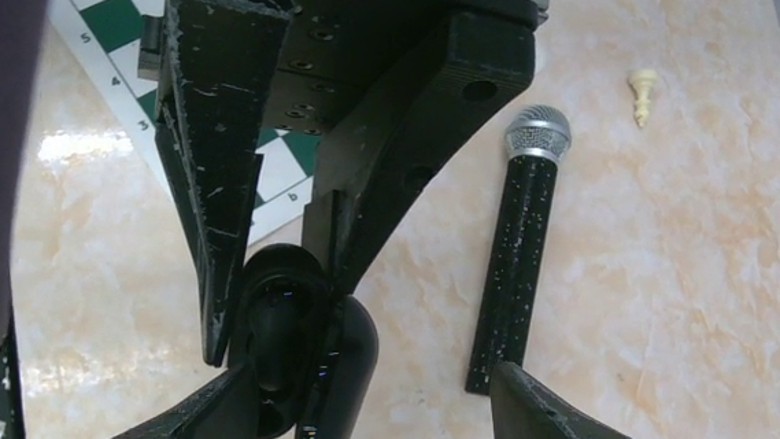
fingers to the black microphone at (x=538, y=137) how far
Around 35 cm.

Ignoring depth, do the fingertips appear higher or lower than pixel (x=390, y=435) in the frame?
Higher.

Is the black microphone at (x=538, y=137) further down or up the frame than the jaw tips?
Up.

